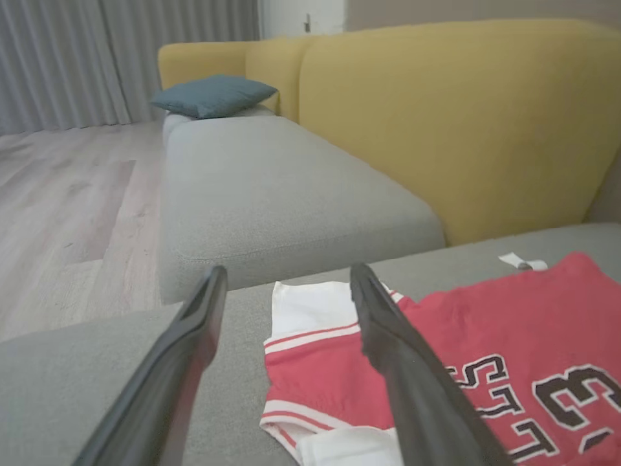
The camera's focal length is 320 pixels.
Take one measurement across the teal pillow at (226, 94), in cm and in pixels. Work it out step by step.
Physical size ≈ 61.9 cm
Edge pixels: (153, 105), (273, 88)
Size in pixels = √((273 - 153)² + (105 - 88)²) = 121 px
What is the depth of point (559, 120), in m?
0.509
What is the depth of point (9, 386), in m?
0.283
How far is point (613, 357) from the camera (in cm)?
27.1
